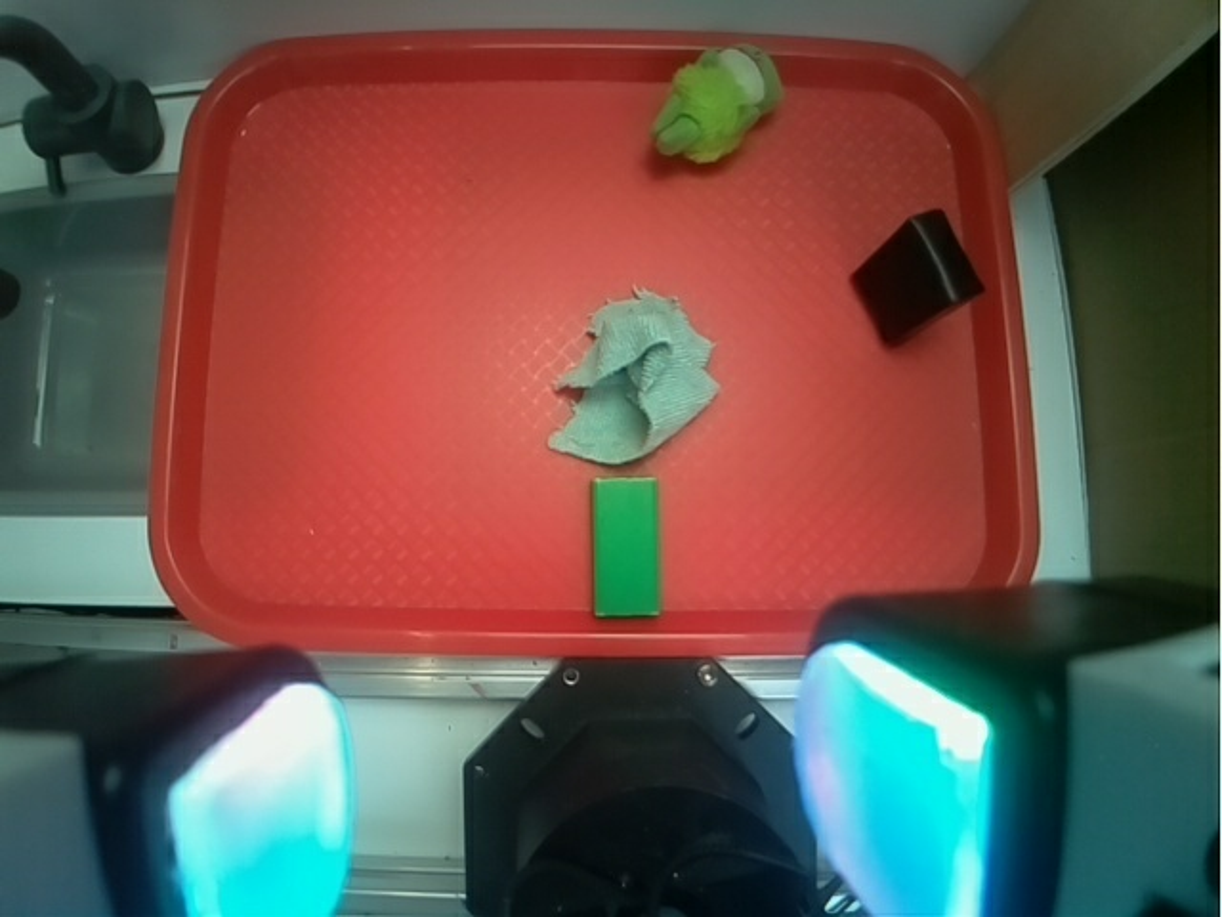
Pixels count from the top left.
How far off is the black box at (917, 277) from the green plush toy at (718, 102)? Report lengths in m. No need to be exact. 0.12 m
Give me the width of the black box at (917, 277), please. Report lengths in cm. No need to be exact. 5 cm
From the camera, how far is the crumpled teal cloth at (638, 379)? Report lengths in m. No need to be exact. 0.28 m
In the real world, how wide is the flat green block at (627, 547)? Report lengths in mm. 30 mm
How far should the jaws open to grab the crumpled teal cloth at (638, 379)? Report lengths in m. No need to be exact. 0.06 m
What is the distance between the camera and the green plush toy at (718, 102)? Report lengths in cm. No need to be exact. 28 cm
